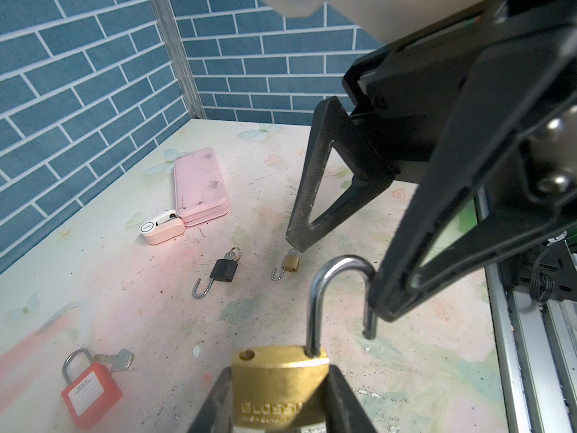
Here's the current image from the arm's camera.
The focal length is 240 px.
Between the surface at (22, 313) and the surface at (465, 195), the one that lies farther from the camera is the surface at (22, 313).
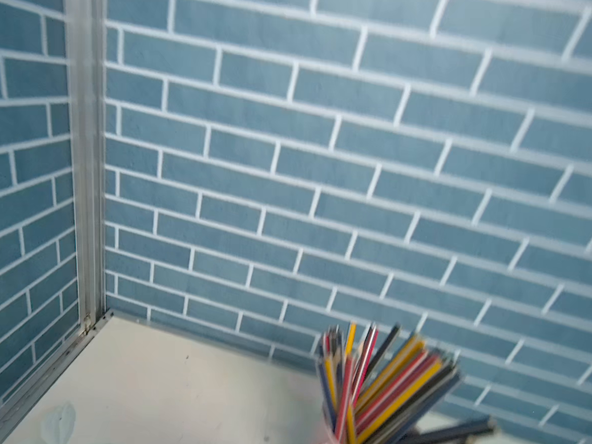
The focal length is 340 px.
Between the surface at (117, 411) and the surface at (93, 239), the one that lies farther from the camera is the surface at (93, 239).
